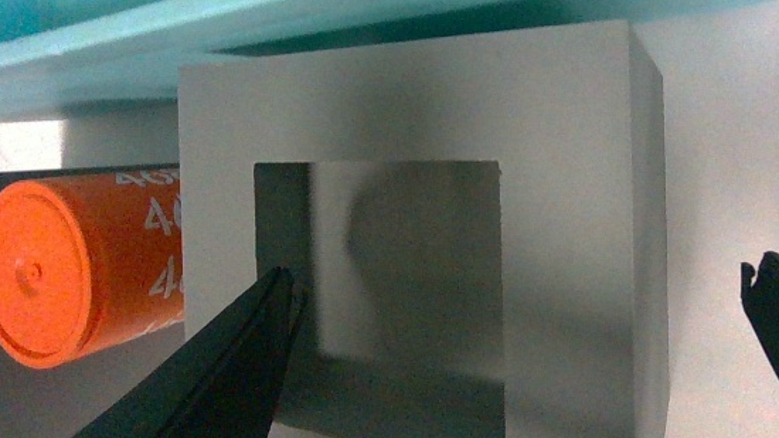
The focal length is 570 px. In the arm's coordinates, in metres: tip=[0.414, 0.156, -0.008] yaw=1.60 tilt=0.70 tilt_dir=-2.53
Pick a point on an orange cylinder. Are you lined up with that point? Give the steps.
Orange cylinder: at (91, 281)
Going straight down, the gripper lands at: (503, 269)
Offset right in the image ≈ -0.097 m
Offset up in the image ≈ -0.010 m
Image right, in the arm's axes = (cos(yaw), sin(yaw)) = (cos(1.60), sin(1.60)) = (-0.029, 1.000)
Image up, in the arm's axes = (-sin(yaw), cos(yaw)) = (-1.000, -0.029)
Move = offset right × image right + offset up × image up = -0.097 × (-0.029, 1.000) + (-0.010) × (-1.000, -0.029) = (0.013, -0.097) m
Goal = tip + move = (0.414, 0.156) + (0.013, -0.097) = (0.427, 0.059) m
Length of the move = √(0.013² + (-0.097)²) = 0.098 m
Lined up (within 0.02 m)? 0.098 ≥ 0.02, so no
